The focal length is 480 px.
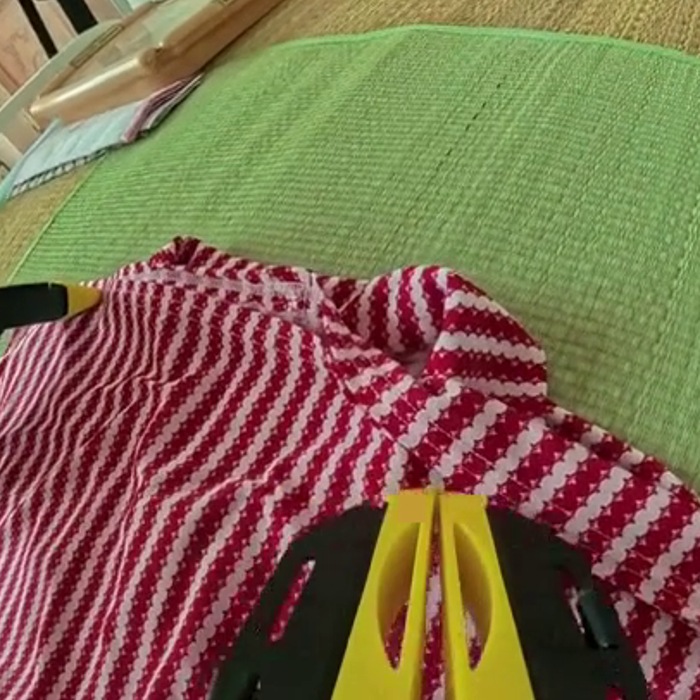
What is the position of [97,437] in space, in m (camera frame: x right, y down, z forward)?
(-0.163, 0.045, 0.292)

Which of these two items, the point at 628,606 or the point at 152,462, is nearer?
the point at 628,606

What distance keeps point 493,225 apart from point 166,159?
0.37 metres

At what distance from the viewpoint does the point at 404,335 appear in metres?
0.25

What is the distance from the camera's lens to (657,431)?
188 mm

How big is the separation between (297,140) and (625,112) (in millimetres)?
254

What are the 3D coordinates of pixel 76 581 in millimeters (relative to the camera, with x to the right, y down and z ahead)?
(-167, 121, 243)

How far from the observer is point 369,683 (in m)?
0.06

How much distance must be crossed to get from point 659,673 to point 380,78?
482 mm

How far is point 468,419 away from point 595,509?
0.06 meters

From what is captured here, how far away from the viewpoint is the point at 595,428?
0.622 feet

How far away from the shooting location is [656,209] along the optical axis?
255 mm

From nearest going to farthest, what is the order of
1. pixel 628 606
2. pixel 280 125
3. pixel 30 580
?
pixel 628 606
pixel 30 580
pixel 280 125

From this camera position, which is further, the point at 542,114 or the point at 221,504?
the point at 542,114

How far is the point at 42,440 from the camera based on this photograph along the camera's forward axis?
321 mm

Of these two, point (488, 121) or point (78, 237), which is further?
point (78, 237)

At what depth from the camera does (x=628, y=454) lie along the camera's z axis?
0.585 feet

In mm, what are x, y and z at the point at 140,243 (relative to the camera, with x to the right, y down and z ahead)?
(-184, -101, 424)

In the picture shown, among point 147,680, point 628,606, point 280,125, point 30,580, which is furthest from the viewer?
point 280,125

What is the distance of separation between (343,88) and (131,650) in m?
0.46

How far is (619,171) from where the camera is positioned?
28.0 cm

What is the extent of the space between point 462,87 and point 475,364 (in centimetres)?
28.7

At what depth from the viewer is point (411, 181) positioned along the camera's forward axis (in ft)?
1.09
